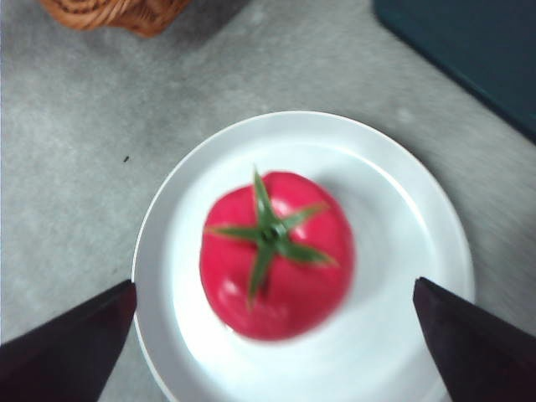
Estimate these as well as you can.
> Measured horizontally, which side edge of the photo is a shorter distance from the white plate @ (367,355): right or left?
Right.
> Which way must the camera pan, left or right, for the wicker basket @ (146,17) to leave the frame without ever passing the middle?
Right.
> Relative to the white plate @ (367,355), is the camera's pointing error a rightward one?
No.
